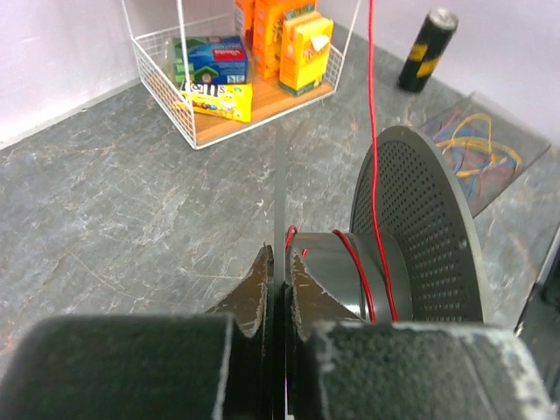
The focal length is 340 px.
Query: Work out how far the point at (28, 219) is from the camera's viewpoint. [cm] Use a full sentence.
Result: The depth of the point at (28, 219) is 44.3 cm.
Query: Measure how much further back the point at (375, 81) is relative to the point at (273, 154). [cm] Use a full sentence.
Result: From the camera, the point at (375, 81) is more distant than the point at (273, 154) by 14.6 cm.
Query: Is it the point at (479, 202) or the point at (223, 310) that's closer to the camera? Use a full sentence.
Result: Of the point at (479, 202) and the point at (223, 310), nearest the camera position is the point at (223, 310).
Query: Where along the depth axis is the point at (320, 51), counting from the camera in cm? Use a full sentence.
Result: The point at (320, 51) is at a depth of 57.8 cm.
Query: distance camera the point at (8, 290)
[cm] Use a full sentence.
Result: The depth at the point at (8, 290) is 39.3 cm.
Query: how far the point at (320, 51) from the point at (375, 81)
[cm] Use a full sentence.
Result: The distance of the point at (320, 51) from the point at (375, 81) is about 18.1 cm.
